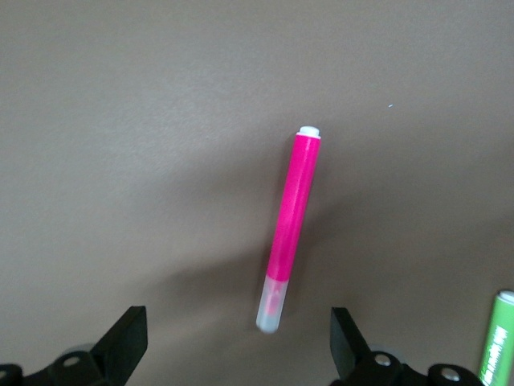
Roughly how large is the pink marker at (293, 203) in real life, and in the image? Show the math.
Actual size ≈ 13.0 cm
Endpoints: (266, 332), (310, 126)
Size in pixels = √((310 - 266)² + (332 - 126)²) = 211 px
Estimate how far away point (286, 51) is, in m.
0.176
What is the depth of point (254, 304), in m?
0.203
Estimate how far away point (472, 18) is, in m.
0.179
